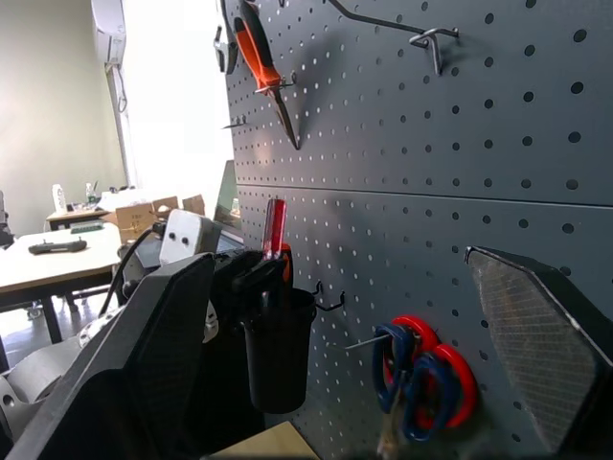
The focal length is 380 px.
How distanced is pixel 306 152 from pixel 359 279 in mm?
151

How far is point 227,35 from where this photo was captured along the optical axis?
500 mm

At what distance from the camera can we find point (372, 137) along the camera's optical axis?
12.42 inches

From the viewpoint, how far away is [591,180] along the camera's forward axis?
18.2 cm

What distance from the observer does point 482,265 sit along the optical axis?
3.95 inches

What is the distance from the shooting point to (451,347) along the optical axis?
0.277 meters

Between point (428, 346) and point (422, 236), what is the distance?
0.083 metres

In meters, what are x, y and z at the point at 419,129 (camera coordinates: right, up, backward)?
(0.083, 0.073, -0.269)

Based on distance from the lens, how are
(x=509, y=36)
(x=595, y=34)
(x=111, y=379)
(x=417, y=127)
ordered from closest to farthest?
1. (x=111, y=379)
2. (x=595, y=34)
3. (x=509, y=36)
4. (x=417, y=127)

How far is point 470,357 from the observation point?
0.263m

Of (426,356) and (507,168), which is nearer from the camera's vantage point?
(507,168)

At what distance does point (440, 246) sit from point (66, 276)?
1191 mm

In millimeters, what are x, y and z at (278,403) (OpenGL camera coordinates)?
(-25, -177, -387)

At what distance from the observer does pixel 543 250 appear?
0.207m

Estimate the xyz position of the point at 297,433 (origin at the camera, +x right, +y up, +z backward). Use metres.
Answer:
(-0.009, -0.317, -0.587)

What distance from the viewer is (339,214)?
38.1 cm

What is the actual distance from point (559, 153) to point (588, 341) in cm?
16.4

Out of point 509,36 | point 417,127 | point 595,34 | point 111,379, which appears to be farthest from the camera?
point 417,127

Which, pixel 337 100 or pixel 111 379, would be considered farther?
pixel 337 100

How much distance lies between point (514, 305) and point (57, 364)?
323 mm

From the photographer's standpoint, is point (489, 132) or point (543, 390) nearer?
point (543, 390)

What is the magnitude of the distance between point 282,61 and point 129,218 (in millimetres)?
1248

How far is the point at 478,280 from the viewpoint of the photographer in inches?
4.07
